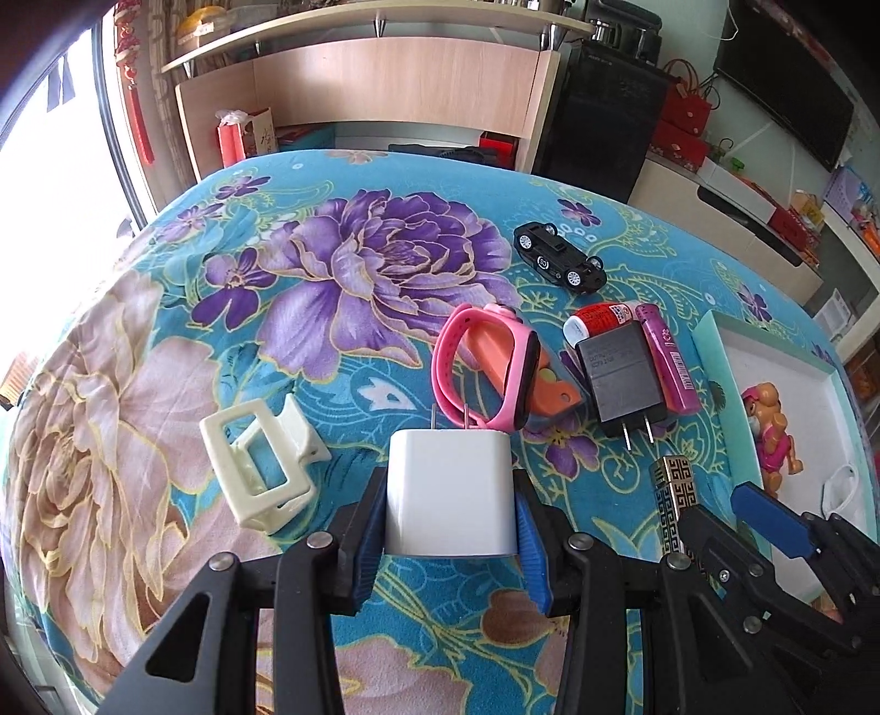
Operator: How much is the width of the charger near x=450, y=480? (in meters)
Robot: 0.040 meters
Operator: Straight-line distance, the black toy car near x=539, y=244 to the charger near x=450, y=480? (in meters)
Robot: 0.187 meters
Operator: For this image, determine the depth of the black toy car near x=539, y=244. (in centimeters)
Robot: 21.9 centimeters
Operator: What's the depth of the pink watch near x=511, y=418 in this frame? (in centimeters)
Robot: 13.8 centimeters
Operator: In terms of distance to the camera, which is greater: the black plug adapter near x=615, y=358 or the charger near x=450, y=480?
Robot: The black plug adapter
